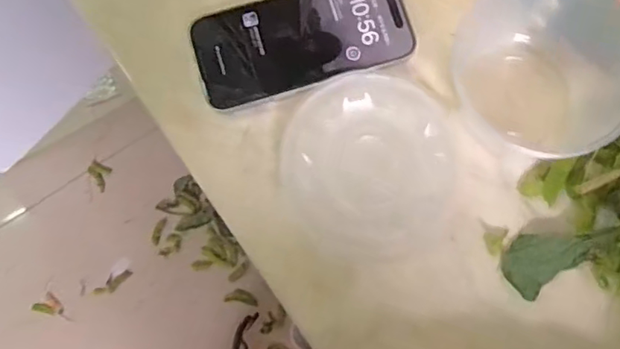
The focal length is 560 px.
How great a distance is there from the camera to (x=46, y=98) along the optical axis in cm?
133.1

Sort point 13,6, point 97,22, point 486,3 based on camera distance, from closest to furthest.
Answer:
point 486,3, point 97,22, point 13,6

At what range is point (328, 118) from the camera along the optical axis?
367 mm

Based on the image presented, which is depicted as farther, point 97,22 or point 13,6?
point 13,6

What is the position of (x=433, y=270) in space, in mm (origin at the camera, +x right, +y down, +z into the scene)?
(80, 62, 356)

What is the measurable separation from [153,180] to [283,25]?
2.894 ft

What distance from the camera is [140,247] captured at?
1.195m

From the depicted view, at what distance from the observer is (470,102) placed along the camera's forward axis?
1.239 feet

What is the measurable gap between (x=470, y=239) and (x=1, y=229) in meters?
1.110

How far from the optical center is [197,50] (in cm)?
38.6

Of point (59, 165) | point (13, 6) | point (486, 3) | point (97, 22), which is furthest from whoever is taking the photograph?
point (59, 165)

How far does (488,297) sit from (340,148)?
0.449 ft

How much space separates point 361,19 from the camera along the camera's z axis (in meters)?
0.381

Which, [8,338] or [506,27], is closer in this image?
[506,27]

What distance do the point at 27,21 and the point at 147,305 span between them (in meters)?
0.611

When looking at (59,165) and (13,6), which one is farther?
(59,165)

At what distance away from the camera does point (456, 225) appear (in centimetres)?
36.2

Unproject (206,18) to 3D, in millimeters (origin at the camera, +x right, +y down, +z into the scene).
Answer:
(-70, -108, 394)

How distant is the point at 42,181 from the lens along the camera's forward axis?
4.038 ft

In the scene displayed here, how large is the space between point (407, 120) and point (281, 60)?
0.310 feet

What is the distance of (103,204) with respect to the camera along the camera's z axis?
1.212 m

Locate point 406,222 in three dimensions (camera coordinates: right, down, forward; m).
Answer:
(0.063, 0.031, 0.358)

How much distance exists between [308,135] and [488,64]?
13.0 cm
